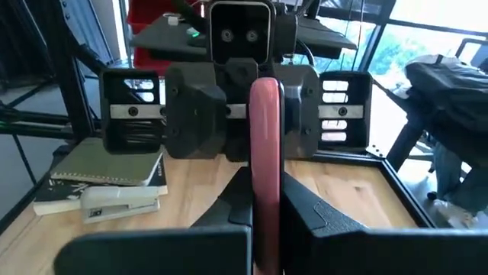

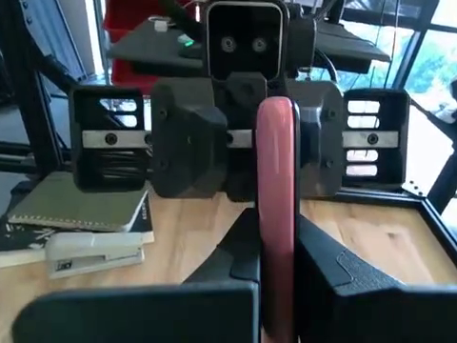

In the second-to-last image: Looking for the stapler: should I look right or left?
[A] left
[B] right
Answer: A
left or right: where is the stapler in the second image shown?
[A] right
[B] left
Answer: B
